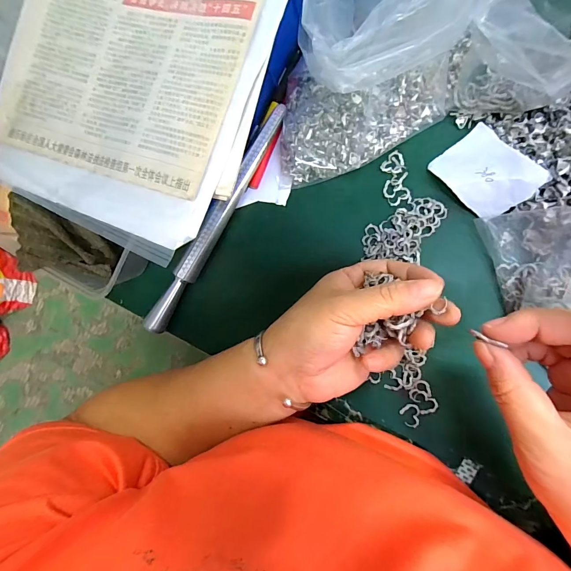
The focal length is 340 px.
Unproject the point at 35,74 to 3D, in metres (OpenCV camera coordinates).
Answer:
(-0.196, -0.165, 0.264)

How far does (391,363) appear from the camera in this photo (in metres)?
0.209

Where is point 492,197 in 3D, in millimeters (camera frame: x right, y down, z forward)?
(163, -69, 265)

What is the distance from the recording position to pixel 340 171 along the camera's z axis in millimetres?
298

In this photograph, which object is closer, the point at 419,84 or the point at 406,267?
the point at 406,267

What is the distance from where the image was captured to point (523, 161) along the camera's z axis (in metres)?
0.252

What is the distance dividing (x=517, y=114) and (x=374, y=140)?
113 mm

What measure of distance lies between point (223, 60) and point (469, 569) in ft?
1.096

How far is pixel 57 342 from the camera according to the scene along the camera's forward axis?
1.273 m

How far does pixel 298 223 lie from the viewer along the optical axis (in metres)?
0.320

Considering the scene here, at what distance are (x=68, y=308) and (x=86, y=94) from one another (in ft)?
3.994

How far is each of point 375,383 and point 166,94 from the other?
0.913ft

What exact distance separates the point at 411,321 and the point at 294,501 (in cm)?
11.7

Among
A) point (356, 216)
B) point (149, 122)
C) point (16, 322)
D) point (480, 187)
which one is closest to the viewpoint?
point (149, 122)

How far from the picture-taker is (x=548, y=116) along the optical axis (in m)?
0.263

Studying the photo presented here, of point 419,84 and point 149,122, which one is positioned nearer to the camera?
point 149,122

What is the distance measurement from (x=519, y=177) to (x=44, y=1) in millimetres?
389

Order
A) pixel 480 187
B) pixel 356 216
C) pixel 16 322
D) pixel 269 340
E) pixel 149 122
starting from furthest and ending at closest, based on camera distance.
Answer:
pixel 16 322, pixel 356 216, pixel 480 187, pixel 149 122, pixel 269 340

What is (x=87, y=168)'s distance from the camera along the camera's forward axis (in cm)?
25.2

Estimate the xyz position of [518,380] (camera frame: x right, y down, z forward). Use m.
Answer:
(0.117, 0.048, 0.169)

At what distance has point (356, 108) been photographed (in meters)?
0.282

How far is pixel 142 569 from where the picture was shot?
13.1cm

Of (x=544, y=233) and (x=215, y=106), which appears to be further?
(x=544, y=233)
